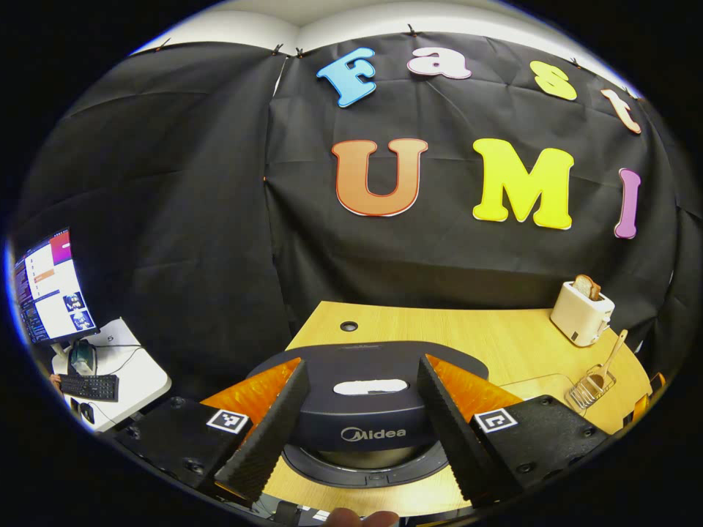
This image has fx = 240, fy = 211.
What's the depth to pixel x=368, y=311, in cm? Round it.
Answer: 76
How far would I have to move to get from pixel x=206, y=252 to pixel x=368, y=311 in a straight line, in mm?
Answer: 613
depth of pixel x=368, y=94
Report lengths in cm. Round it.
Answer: 61
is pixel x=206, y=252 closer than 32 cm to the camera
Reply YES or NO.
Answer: NO.
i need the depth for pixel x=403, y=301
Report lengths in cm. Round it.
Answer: 77
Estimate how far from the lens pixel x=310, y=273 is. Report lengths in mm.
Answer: 836
